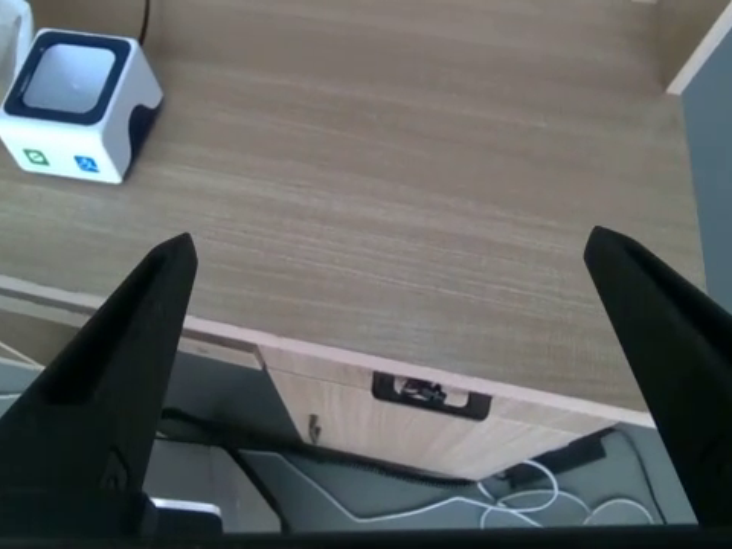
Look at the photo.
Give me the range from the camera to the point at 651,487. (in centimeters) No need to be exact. 104 centimeters.
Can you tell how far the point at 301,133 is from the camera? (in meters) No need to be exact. 0.47 meters.
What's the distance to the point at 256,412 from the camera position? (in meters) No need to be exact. 1.04 meters.
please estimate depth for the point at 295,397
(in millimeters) 608 millimeters.
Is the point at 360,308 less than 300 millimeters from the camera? No.
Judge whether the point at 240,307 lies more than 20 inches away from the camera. No.
